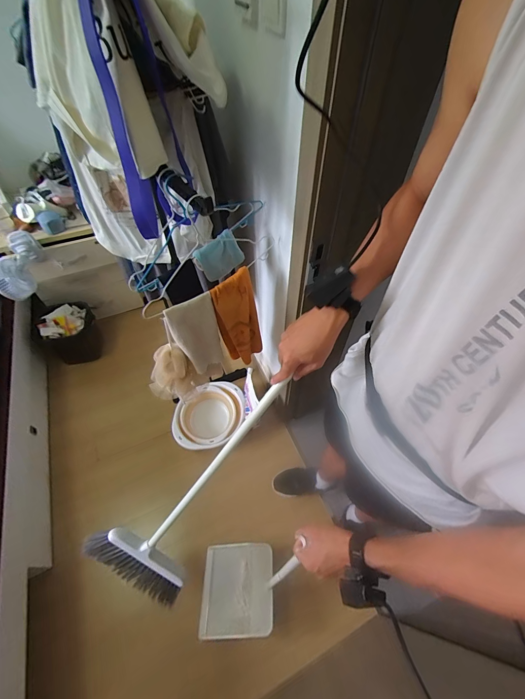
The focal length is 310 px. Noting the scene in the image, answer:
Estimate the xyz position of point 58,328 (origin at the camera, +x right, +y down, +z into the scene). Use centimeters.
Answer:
(-93.3, -10.4, 145.8)

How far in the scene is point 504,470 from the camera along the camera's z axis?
0.27m

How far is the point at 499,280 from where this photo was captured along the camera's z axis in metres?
0.23

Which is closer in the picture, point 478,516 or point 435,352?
point 435,352

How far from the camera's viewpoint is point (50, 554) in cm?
114.7

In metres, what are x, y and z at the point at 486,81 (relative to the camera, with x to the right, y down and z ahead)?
(0.166, -0.199, 0.206)

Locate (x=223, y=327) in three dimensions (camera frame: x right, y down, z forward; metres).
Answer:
(-0.109, -0.070, 0.898)

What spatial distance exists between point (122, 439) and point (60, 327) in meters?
0.60

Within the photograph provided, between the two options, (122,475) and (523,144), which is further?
(122,475)

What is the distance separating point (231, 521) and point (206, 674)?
421mm

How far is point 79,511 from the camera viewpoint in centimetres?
122.1

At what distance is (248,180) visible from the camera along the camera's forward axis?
2.759 ft

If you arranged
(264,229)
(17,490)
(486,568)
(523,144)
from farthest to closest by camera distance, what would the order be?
(17,490)
(264,229)
(486,568)
(523,144)

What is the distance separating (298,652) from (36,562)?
0.92 metres

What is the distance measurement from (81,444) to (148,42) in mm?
1420

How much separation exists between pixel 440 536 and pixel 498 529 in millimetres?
71

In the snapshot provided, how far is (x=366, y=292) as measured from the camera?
18.22 inches

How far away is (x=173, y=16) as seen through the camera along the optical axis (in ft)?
1.53

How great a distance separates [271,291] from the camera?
1.01 meters

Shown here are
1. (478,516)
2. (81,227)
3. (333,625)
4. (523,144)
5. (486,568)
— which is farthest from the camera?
(81,227)

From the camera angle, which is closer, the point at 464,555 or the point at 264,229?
the point at 464,555

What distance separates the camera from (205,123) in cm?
69.5

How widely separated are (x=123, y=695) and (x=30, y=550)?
54.1 centimetres
